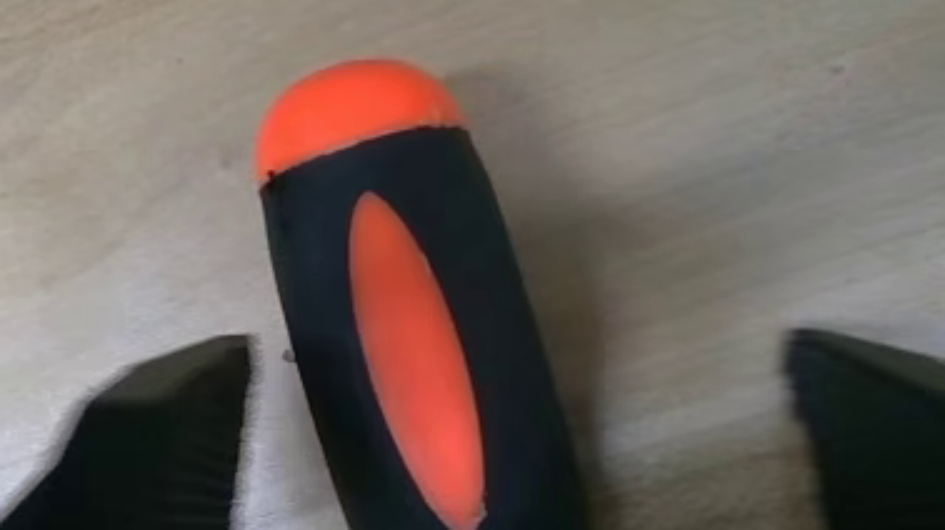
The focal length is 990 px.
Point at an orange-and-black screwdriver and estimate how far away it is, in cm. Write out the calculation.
Location: (436, 408)
Opposite edges: (345, 514), (570, 445)
Span in the image = √((570 - 345)² + (514 - 445)²) = 235 px
Actual span ≈ 2.4 cm
Distance from the camera = focal length × actual span / span in the image = 990 × 2.4 / 235 = 10.1 cm
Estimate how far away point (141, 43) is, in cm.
14.0
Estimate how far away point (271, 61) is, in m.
0.135
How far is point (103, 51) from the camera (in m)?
0.141
